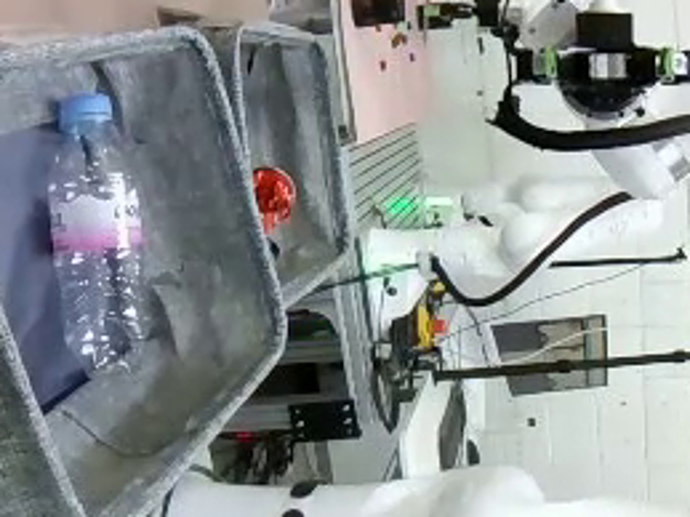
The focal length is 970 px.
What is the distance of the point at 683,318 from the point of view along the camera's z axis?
327.4cm

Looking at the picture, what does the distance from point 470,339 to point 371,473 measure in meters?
0.759

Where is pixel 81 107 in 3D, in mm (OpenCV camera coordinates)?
(-159, -93, 567)

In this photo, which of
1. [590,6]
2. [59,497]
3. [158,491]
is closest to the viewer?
[59,497]

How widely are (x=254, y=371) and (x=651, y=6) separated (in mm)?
3012

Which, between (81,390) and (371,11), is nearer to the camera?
(81,390)

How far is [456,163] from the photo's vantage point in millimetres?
3426

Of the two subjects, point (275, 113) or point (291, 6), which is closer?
point (275, 113)

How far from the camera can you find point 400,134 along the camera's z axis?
2483 mm

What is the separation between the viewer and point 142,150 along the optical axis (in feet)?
2.124

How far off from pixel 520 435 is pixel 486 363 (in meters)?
0.953

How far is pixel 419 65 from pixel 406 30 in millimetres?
191

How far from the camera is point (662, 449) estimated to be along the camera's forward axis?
357.6 centimetres

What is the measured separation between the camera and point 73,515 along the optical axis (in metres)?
0.392

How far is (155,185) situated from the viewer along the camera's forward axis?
655 millimetres

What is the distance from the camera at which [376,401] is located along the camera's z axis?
2.041 m

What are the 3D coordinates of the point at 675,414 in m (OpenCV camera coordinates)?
(1.275, 0.583, 3.534)
